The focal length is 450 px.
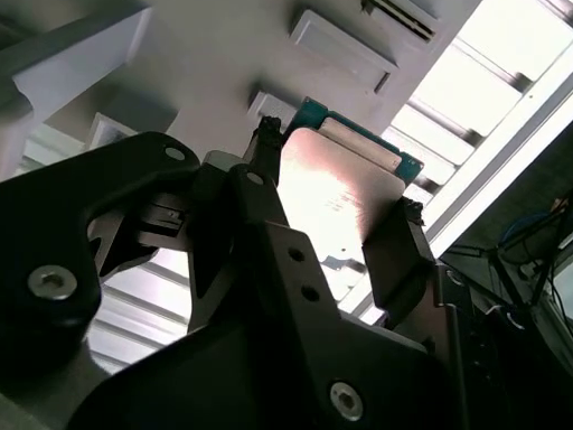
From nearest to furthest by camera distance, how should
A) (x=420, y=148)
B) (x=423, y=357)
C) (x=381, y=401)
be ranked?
(x=381, y=401) → (x=423, y=357) → (x=420, y=148)

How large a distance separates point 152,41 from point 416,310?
20.0 cm

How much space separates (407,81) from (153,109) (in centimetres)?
14.2

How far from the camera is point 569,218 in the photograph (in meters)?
1.071

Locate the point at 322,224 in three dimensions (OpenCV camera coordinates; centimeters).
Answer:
(1.2, 0.3, 15.0)

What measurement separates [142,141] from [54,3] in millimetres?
176

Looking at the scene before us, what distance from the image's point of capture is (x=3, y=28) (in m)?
0.227

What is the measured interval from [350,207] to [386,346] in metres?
0.069

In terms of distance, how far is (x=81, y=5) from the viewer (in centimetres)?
22.9

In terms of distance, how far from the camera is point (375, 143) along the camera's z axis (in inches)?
5.38

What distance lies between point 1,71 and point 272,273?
10.4 centimetres

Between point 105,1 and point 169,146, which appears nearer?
point 169,146

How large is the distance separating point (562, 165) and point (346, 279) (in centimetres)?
113.9

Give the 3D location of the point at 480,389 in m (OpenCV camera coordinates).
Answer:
(0.034, 0.031, 0.077)

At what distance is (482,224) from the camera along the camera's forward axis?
4.308 ft

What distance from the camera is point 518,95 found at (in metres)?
0.252

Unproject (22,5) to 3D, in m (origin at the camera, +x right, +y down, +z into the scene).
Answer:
(-0.136, -0.108, 0.230)

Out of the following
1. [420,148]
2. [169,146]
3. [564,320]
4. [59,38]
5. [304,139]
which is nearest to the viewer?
[169,146]

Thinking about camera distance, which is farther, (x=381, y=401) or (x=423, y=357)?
(x=423, y=357)

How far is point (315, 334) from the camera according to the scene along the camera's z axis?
0.230ft

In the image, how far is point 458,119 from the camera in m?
0.261

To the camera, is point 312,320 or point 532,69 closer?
point 312,320

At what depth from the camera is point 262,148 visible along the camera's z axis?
12.9 cm
